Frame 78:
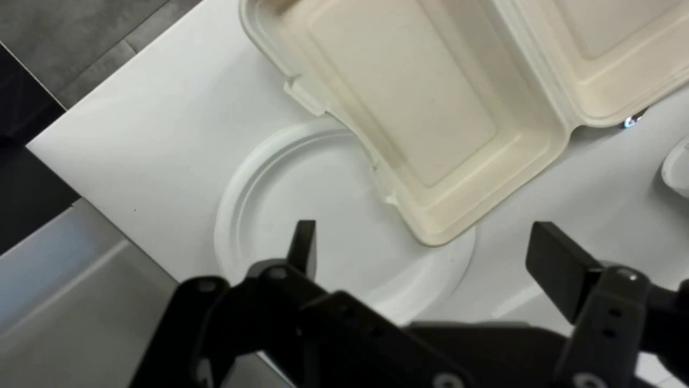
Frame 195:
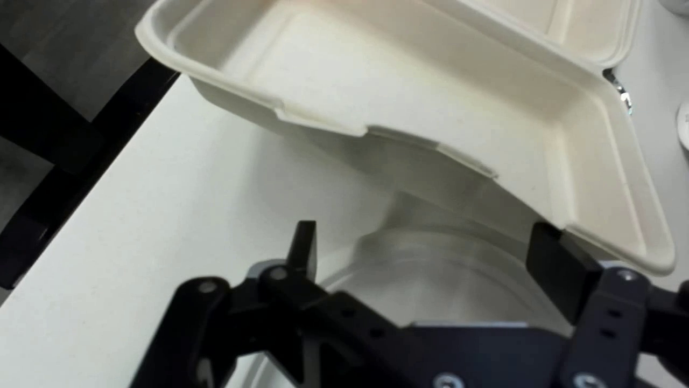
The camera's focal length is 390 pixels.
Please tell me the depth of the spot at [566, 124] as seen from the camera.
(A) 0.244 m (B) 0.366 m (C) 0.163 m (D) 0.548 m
(A) 0.244 m
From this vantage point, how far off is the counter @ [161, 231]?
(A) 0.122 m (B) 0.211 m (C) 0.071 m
(B) 0.211 m
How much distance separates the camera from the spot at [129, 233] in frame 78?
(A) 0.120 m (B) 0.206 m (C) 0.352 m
(C) 0.352 m
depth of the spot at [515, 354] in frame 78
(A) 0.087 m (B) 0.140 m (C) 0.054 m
(A) 0.087 m
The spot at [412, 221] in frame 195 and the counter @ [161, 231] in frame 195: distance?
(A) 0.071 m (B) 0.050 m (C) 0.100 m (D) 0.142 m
(D) 0.142 m
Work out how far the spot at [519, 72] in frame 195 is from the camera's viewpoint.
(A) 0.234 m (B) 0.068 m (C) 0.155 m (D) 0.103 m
(A) 0.234 m
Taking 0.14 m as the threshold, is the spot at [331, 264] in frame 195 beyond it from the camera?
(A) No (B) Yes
(B) Yes
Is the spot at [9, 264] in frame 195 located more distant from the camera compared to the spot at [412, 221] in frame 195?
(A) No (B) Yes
(B) Yes
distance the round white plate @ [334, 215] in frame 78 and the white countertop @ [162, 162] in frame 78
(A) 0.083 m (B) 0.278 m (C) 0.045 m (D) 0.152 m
(D) 0.152 m
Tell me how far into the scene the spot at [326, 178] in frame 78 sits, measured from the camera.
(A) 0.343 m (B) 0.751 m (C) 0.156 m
(A) 0.343 m
